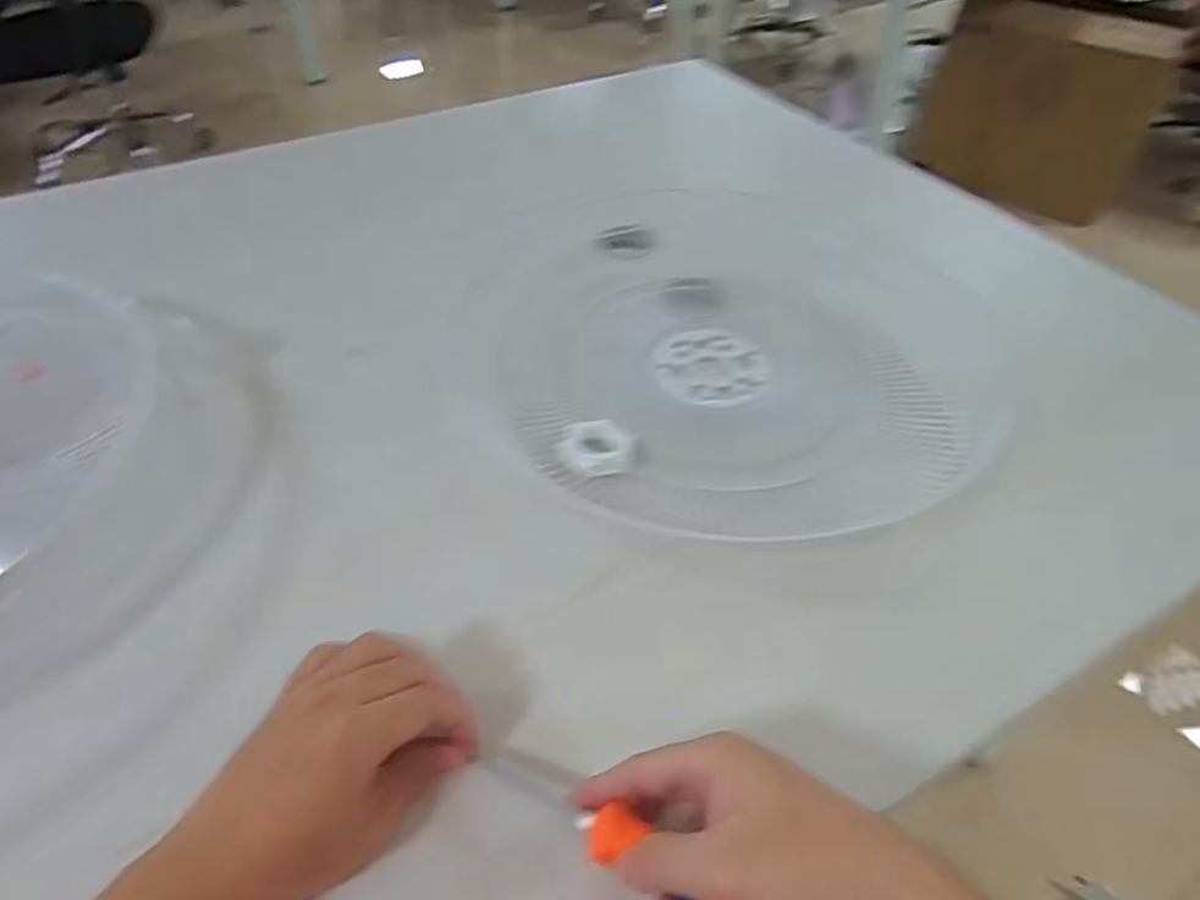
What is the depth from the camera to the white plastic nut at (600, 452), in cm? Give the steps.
Opposite edges: (553, 448), (636, 448)
True size across the line of sight ≈ 6.2 cm
Apparent size = 636 - 553 = 83 px
Focal length ≈ 750 px
Distance from the camera = focal length * true size / apparent size = 750 * 6.2 / 83 = 56.0 cm
